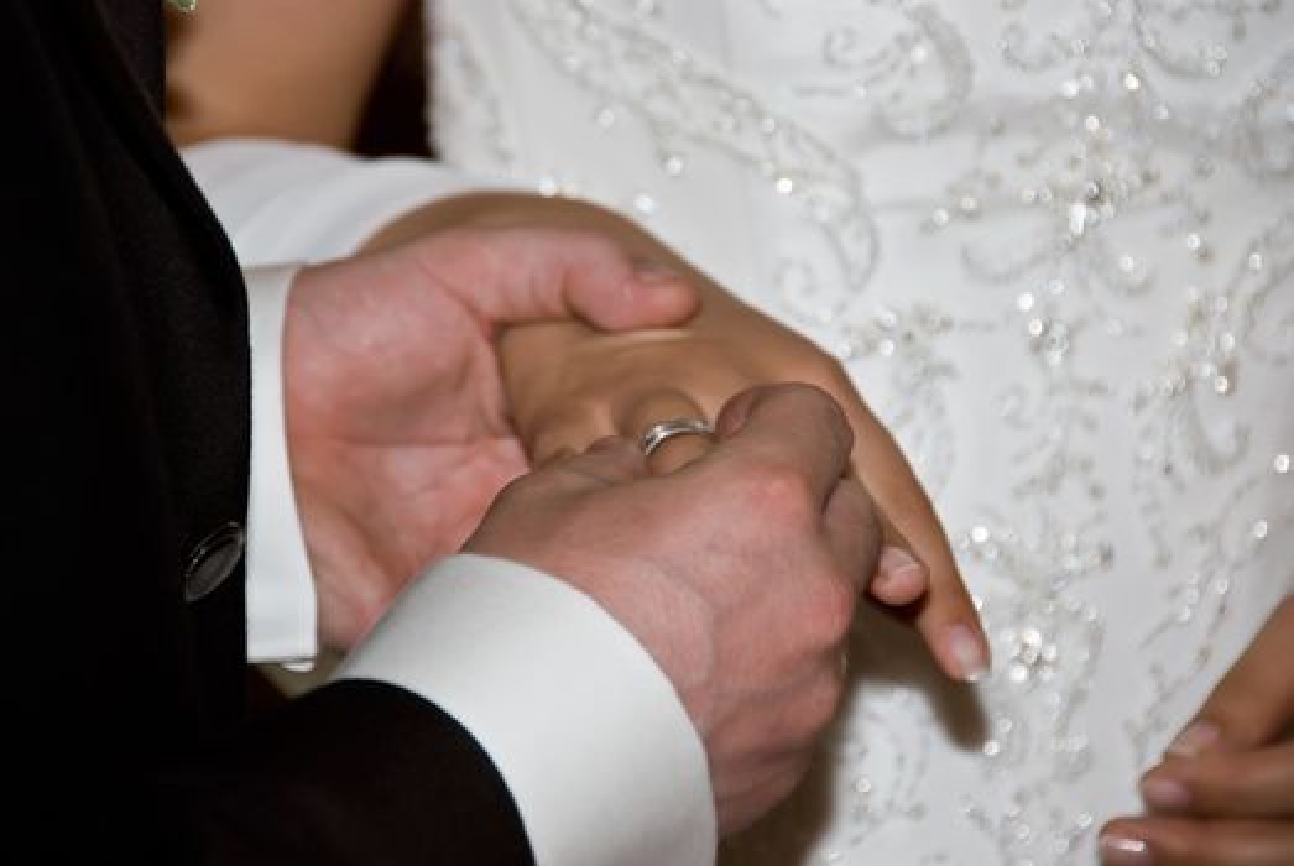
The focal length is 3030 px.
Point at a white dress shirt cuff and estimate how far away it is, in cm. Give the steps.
Location: (275, 491)
Opposite edges: (265, 268), (280, 659)
Span in the image = √((280 − 265)² + (659 − 268)²) = 391 px
Actual span ≈ 10.5 cm
Depth = focal length × actual span / span in the image = 3030 × 10.5 / 391 = 81.4 cm
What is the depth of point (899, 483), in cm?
75.0
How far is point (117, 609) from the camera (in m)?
0.581
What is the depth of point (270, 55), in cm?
91.4
